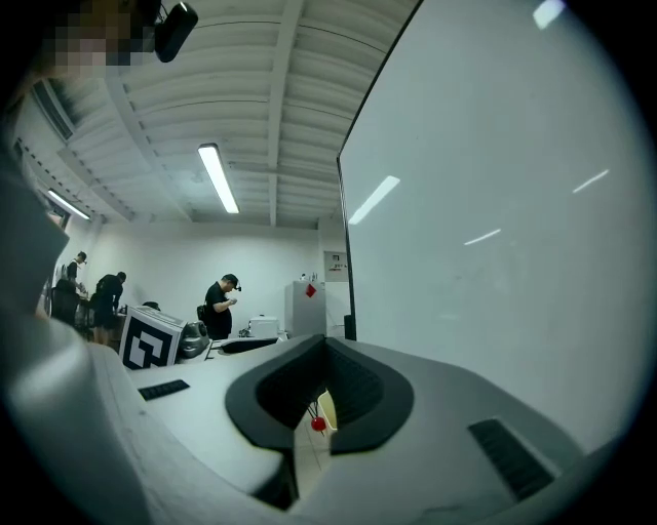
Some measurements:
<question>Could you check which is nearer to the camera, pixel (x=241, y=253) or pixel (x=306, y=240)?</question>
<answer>Of pixel (x=241, y=253) and pixel (x=306, y=240), the camera is closer to pixel (x=241, y=253).</answer>
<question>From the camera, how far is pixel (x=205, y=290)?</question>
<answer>The camera is separated from pixel (x=205, y=290) by 7.3 feet.</answer>
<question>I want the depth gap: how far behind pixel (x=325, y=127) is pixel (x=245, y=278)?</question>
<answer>Relative to pixel (x=325, y=127), pixel (x=245, y=278) is further back by 3.8 feet.</answer>
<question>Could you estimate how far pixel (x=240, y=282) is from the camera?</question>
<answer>Pixel (x=240, y=282) sits 8.0 feet from the camera.</answer>
